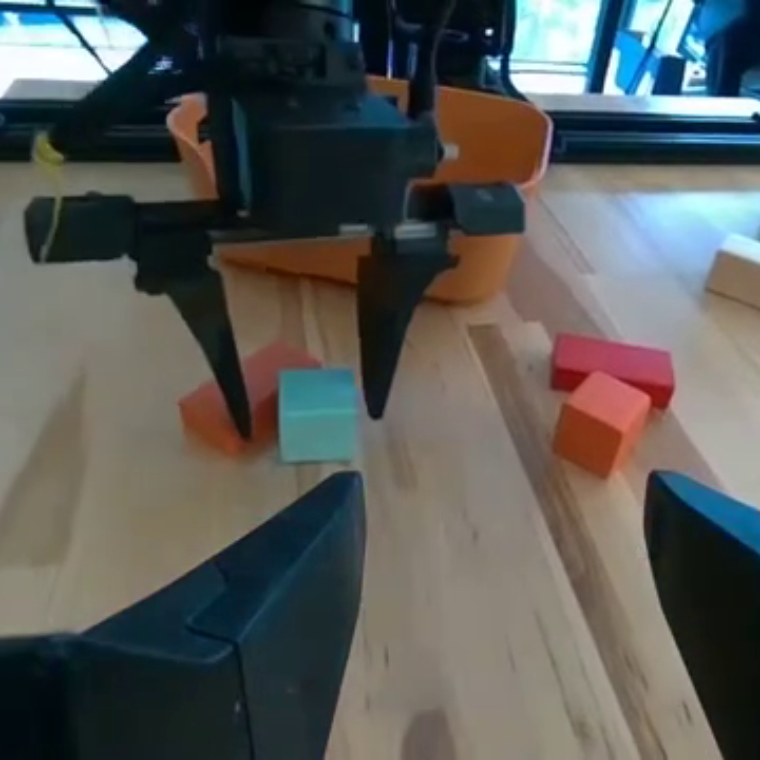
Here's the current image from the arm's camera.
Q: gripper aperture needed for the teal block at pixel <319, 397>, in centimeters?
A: About 3.1 cm.
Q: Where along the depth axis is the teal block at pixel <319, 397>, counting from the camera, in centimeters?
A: About 28.4 cm.
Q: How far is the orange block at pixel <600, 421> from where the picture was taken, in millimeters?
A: About 290 mm.
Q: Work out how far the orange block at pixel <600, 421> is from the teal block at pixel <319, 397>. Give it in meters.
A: About 0.118 m.
